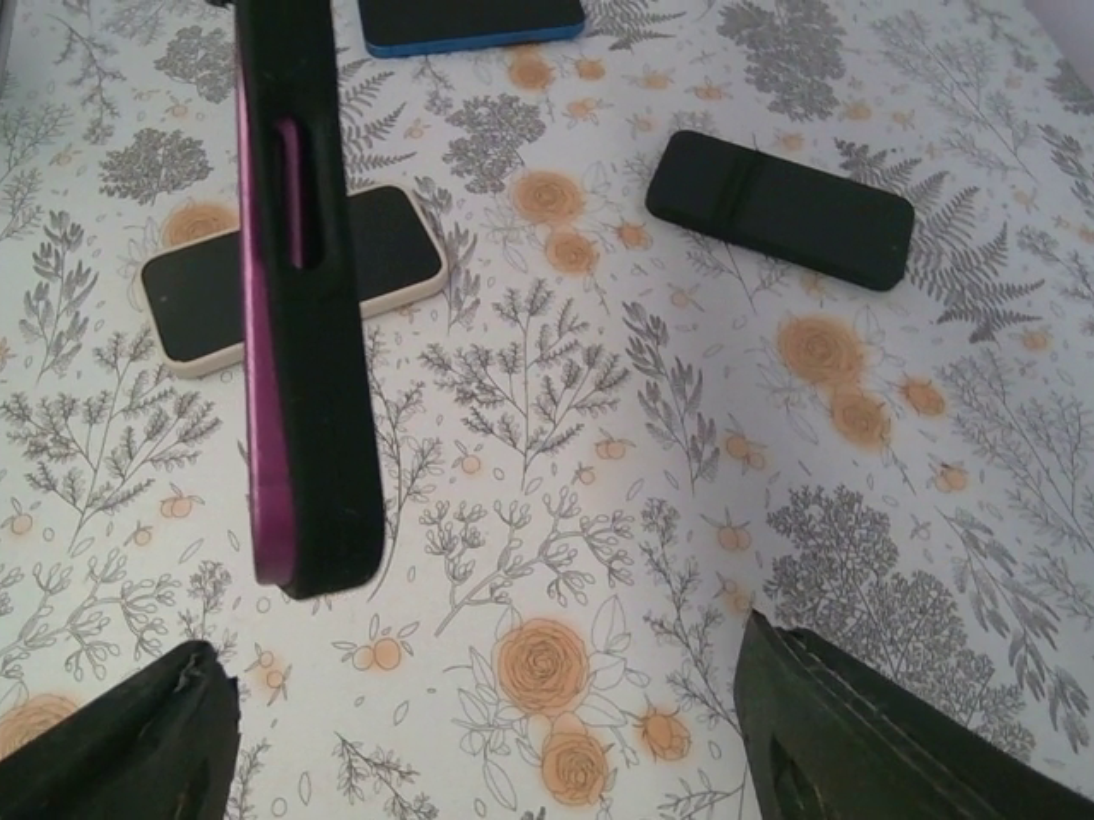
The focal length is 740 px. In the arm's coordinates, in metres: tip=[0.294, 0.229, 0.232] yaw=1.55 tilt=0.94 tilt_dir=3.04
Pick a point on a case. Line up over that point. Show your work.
Case: pixel (310, 291)
Spot straight below the gripper: (448, 767)
Offset right in the image ~ -0.026 m
Offset up in the image ~ 0.041 m
Image right, in the arm's axes = (cos(yaw), sin(yaw)) = (cos(1.55), sin(1.55)) = (0.021, 1.000)
Image up, in the arm's axes = (-sin(yaw), cos(yaw)) = (-1.000, 0.021)
Move = offset right * image right + offset up * image up = -0.026 * (0.021, 1.000) + 0.041 * (-1.000, 0.021) = (-0.042, -0.025) m
Goal = tip + move = (0.294, 0.229) + (-0.042, -0.025) = (0.252, 0.204) m
Length of the move = sqrt((-0.042)**2 + (-0.025)**2) = 0.049 m
Lined up to begin with (within 0.02 m)? 0.049 >= 0.02, so no
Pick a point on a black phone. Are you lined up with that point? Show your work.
Black phone: pixel (785, 207)
Spot straight below the gripper: (448, 767)
Offset right in the image ~ 0.183 m
Offset up in the image ~ 0.291 m
Image right, in the arm's axes = (cos(yaw), sin(yaw)) = (cos(1.55), sin(1.55)) = (0.021, 1.000)
Image up, in the arm's axes = (-sin(yaw), cos(yaw)) = (-1.000, 0.021)
Move = offset right * image right + offset up * image up = 0.183 * (0.021, 1.000) + 0.291 * (-1.000, 0.021) = (-0.287, 0.189) m
Goal = tip + move = (0.294, 0.229) + (-0.287, 0.189) = (0.007, 0.418) m
Length of the move = sqrt((-0.287)**2 + 0.189**2) = 0.344 m
Lined up (within 0.02 m)? 0.344 >= 0.02, so no
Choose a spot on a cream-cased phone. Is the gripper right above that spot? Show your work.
Cream-cased phone: pixel (400, 257)
Spot straight below the gripper: (448, 767)
Offset right in the image ~ -0.033 m
Offset up in the image ~ 0.241 m
Image right, in the arm's axes = (cos(yaw), sin(yaw)) = (cos(1.55), sin(1.55)) = (0.021, 1.000)
Image up, in the arm's axes = (-sin(yaw), cos(yaw)) = (-1.000, 0.021)
Move = offset right * image right + offset up * image up = -0.033 * (0.021, 1.000) + 0.241 * (-1.000, 0.021) = (-0.242, -0.028) m
Goal = tip + move = (0.294, 0.229) + (-0.242, -0.028) = (0.052, 0.201) m
Length of the move = sqrt((-0.242)**2 + (-0.028)**2) = 0.244 m
Lined up (within 0.02 m)? 0.244 >= 0.02, so no
